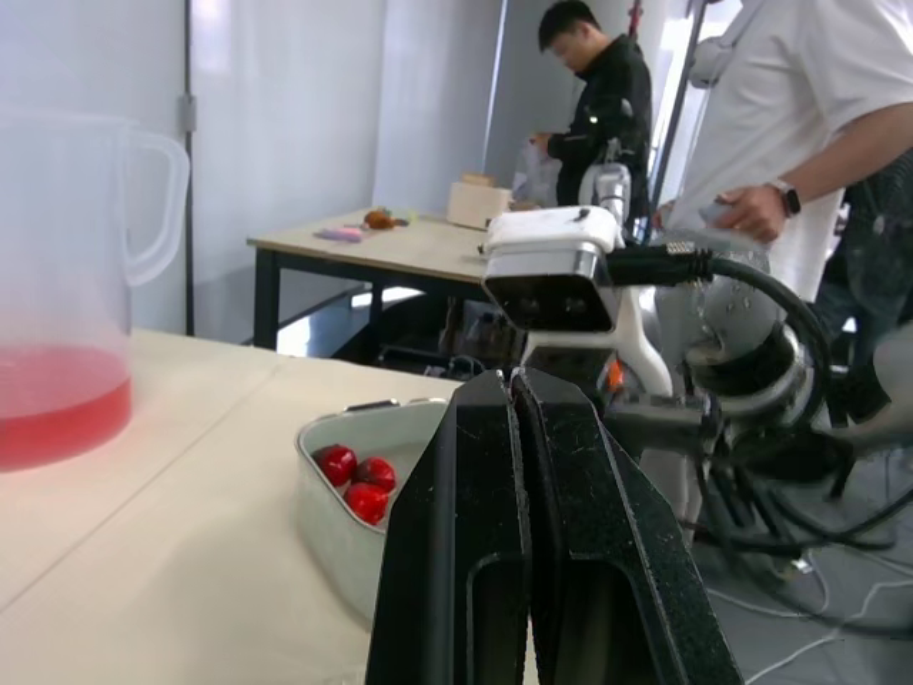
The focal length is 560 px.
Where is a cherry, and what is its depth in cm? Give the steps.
Location: (337, 460)
Edge pixels: (328, 447), (349, 479)
Size in pixels = √((349 − 328)² + (479 − 447)²) = 38 px
Real size ≈ 2.6 cm
Distance = focal length × real size / size in pixels = 560 × 2.6 / 38 = 38.3 cm
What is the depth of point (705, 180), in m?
1.004
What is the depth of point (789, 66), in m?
0.913
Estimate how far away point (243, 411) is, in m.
0.552
